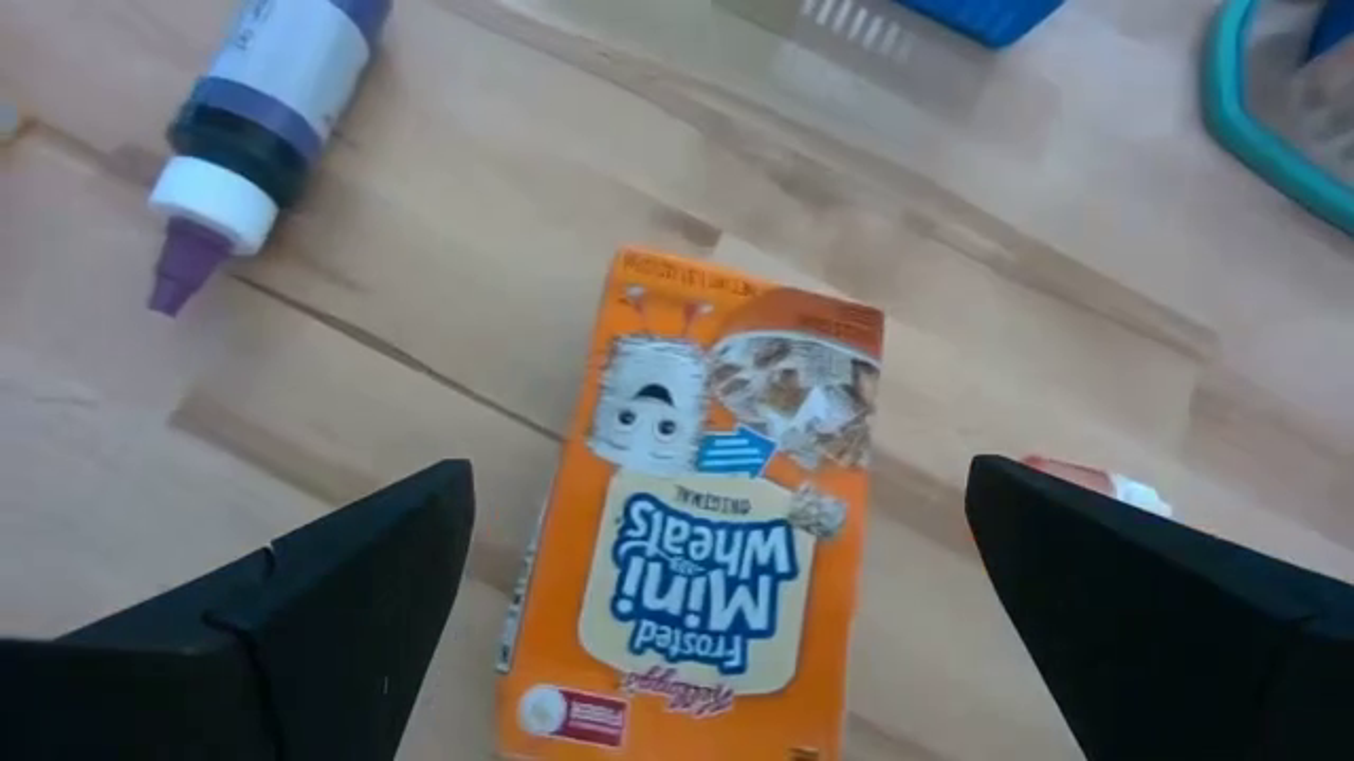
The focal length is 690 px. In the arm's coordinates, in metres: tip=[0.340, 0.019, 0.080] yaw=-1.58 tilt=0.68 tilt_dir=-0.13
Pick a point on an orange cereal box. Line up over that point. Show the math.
Orange cereal box: pixel (709, 521)
Going straight down, the gripper lands at: (699, 529)
Error right in the picture ≈ 0.002 m
Error up in the picture ≈ 0.002 m
Picture right, in the arm's axes = (cos(yaw), sin(yaw)) = (cos(-1.58), sin(-1.58)) = (-0.009, -1.000)
Picture up, in the arm's axes = (-sin(yaw), cos(yaw)) = (1.000, -0.009)
Move = error right · picture right + error up · picture up = 0.002 · (-0.009, -1.000) + 0.002 · (1.000, -0.009) = (0.002, -0.002) m
New position = tip + move = (0.340, 0.019) + (0.002, -0.002) = (0.342, 0.017) m
Distance to move = √(0.002² + (-0.002)²) = 0.003 m
Lined up already (within 0.02 m)? 0.003 < 0.02, so yes
